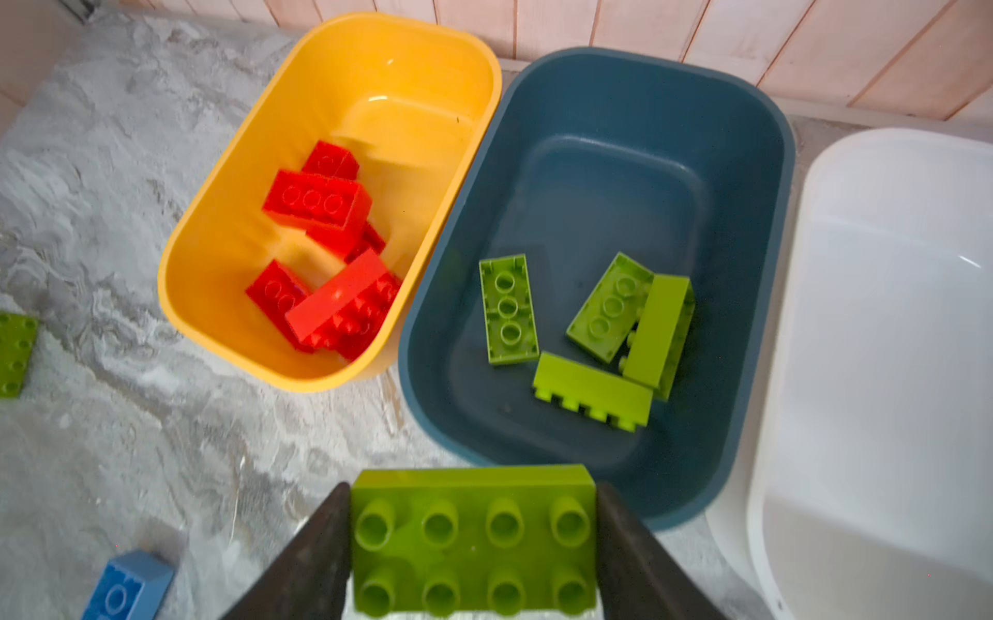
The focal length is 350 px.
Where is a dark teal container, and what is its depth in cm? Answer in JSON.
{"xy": [636, 156], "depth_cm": 26.9}
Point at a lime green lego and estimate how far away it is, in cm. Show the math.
Location: (508, 311)
Opposite edges: (499, 258), (515, 362)
Apparent span = sqrt((515 - 499)^2 + (362 - 258)^2) = 105 px
Real span: about 6.6 cm
Depth = focal length * real span / apparent span = 350 * 6.6 / 105 = 22.0 cm
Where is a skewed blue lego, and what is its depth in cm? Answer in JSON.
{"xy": [129, 592], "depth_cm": 21.1}
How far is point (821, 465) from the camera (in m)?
0.202
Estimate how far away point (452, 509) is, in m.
0.083
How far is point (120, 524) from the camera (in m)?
0.247
